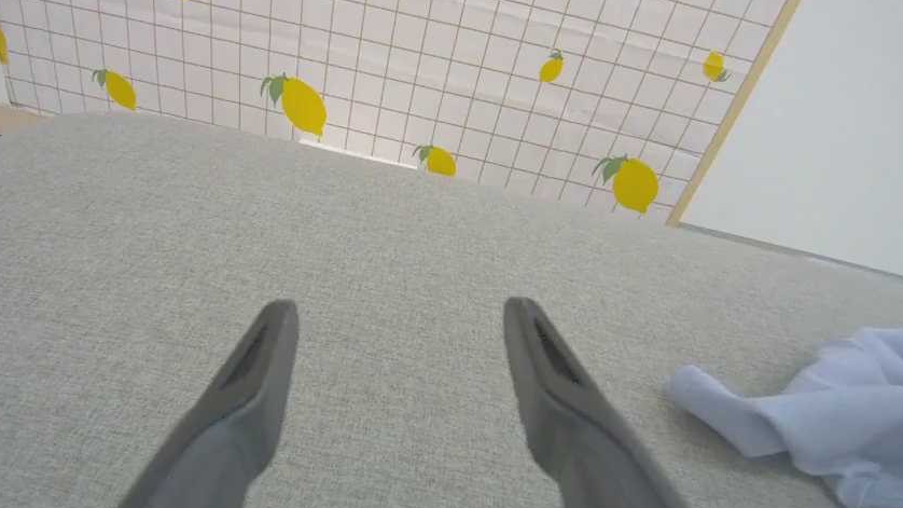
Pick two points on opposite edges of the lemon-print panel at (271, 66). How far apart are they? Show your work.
Actual size ≈ 127.7 cm
Endpoints: (5, 66), (762, 66)
Size in the image = 762 - 5 = 757 px
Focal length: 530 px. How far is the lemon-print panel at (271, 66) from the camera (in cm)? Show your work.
Depth = focal length · actual size / size in the image = 530 · 127.7 / 757 = 89.4 cm
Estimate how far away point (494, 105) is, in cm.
86.9
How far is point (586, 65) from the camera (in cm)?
81.1
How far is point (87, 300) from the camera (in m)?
0.238
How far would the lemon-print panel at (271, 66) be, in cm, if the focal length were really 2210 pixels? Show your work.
Depth = focal length · actual size / size in the image = 2210 · 127.7 / 757 = 372.8 cm
